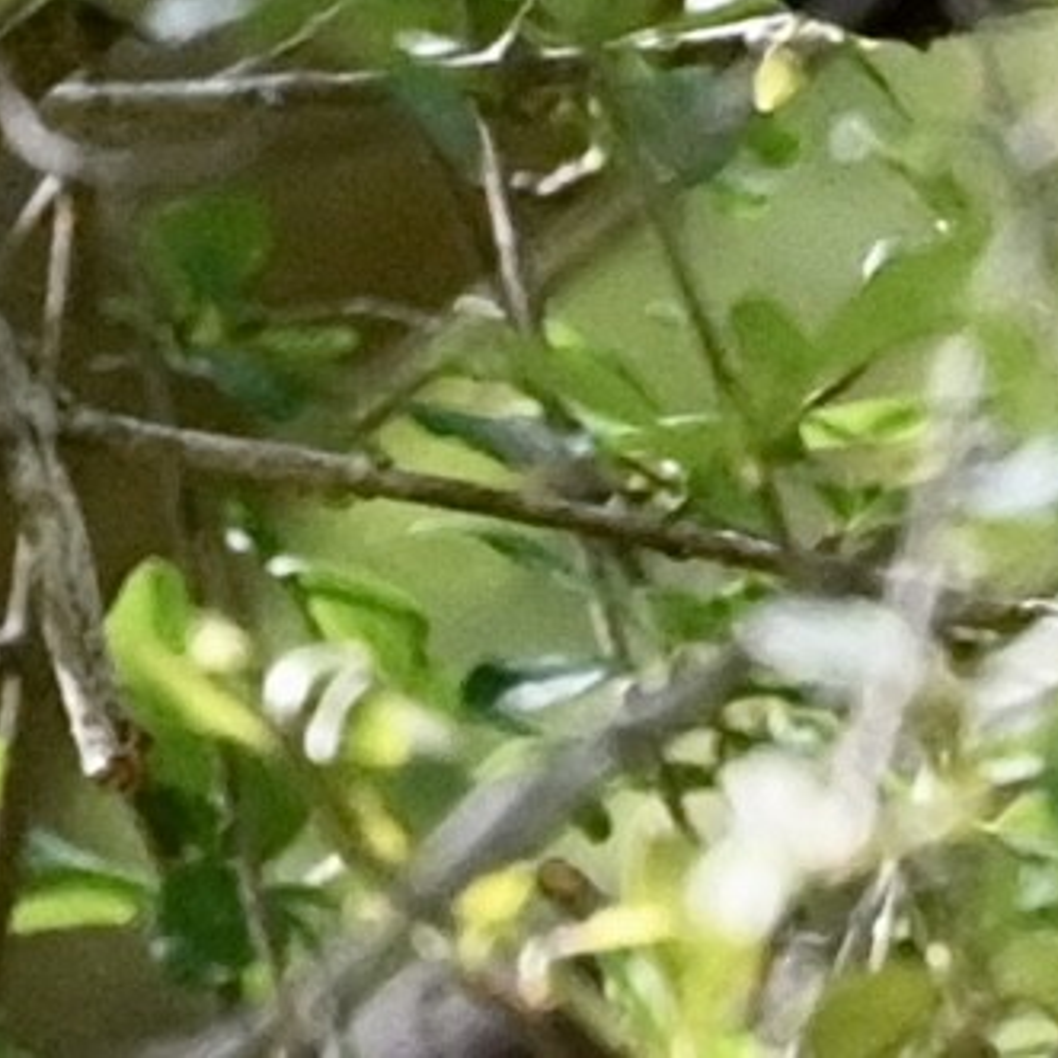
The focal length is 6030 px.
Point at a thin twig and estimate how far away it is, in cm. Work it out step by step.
Pixel: (490, 500)
Edges: (59, 423), (1018, 605)
Size in pixels = sqrt((1018 - 59)^2 + (605 - 423)^2) = 976 px
Actual size: about 8.9 cm
Distance = focal length * actual size / size in pixels = 6030 * 8.9 / 976 = 55.0 cm
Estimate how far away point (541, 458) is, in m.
0.566
